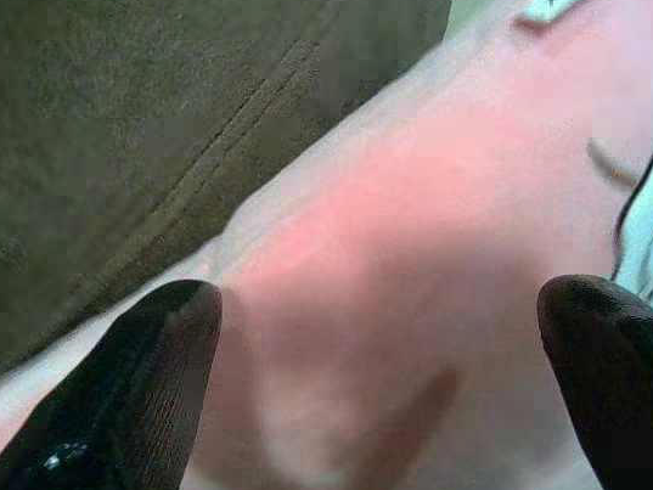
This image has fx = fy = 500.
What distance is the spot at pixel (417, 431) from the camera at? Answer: Approximately 13.2 cm.
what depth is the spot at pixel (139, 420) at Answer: Approximately 6.7 cm.
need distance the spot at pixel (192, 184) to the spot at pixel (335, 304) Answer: Approximately 6.7 cm.
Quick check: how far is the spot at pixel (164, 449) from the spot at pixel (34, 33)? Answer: Approximately 10.5 cm.
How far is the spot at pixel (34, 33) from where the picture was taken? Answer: Approximately 12.2 cm.
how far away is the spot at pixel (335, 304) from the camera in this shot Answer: Approximately 12.3 cm.
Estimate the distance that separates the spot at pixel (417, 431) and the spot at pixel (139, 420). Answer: Approximately 8.6 cm.
